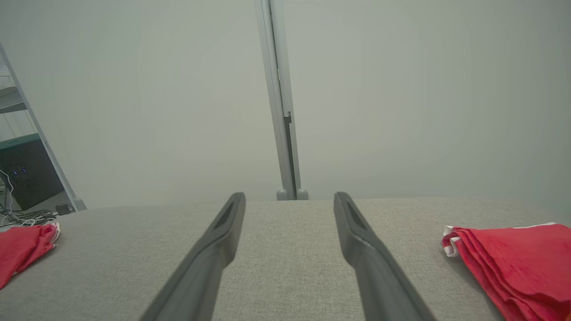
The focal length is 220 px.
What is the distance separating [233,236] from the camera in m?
0.083

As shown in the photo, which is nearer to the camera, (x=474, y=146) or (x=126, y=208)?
(x=126, y=208)

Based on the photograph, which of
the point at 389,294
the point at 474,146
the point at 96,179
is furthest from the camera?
the point at 96,179

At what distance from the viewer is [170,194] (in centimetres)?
85.6

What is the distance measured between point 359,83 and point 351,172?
26.2 centimetres

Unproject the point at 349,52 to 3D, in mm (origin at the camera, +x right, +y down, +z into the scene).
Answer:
(164, -329, 569)

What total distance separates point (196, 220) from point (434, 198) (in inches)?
16.97

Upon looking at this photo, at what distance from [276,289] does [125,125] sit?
826mm

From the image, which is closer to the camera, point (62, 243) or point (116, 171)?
point (62, 243)

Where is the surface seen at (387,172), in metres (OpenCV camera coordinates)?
(0.313, -0.021, 0.678)

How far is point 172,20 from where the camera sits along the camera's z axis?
1.986ft

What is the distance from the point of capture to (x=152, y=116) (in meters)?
0.733

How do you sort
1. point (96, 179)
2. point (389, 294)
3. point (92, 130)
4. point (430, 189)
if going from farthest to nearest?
point (96, 179)
point (92, 130)
point (430, 189)
point (389, 294)

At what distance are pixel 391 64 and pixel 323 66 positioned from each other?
17.3cm

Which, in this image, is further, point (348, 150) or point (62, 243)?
point (348, 150)

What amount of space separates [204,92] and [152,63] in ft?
0.595

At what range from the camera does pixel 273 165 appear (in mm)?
739

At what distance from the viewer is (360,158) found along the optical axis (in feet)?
2.217

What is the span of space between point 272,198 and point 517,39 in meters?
0.778

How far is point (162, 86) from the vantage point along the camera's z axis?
687mm

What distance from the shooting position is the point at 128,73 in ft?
2.244

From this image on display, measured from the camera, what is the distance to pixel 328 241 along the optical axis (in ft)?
0.977

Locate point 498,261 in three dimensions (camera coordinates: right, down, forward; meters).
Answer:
(0.192, 0.074, 0.192)
